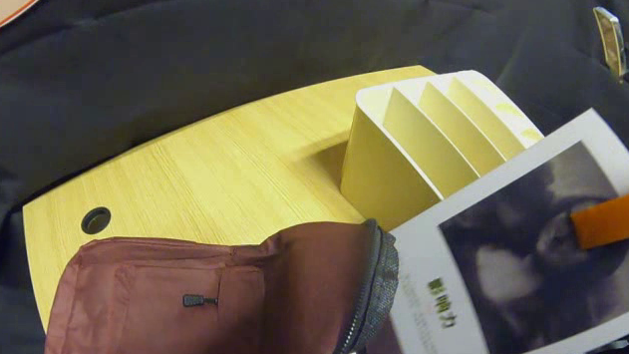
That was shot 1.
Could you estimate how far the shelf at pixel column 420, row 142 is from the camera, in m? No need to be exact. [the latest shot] I'd estimate 0.20 m.
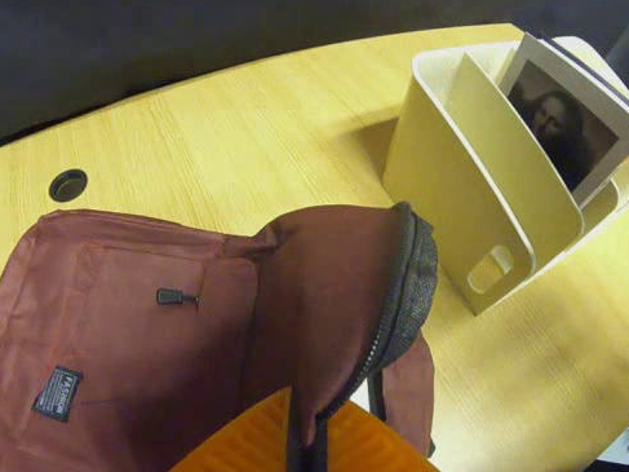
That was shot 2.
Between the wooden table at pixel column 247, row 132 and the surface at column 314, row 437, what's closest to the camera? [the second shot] Should be the surface at column 314, row 437.
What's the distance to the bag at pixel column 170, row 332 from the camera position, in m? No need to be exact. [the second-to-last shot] The depth is 0.16 m.
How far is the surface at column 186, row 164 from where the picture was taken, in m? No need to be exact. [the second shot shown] I'd say 0.25 m.
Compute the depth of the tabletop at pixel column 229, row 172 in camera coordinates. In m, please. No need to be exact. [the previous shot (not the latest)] That's 0.26 m.
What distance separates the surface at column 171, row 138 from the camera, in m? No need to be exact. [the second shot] It's 0.26 m away.
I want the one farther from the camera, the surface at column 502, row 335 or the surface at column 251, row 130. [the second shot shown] The surface at column 251, row 130 is further.
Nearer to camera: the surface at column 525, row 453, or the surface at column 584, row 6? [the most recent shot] The surface at column 525, row 453 is nearer the lens.
